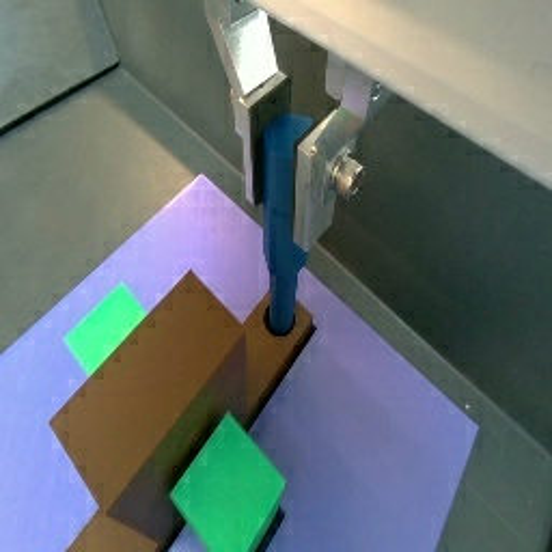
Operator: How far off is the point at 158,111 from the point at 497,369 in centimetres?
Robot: Approx. 38.3 cm.
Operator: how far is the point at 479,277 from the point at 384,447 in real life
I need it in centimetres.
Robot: Approx. 12.1 cm.
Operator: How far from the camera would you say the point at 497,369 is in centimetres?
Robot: Approx. 24.5 cm.
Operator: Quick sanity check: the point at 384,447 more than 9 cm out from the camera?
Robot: Yes.
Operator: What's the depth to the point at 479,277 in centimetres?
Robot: Approx. 23.4 cm.
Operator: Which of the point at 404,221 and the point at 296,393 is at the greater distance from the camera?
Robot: The point at 404,221.
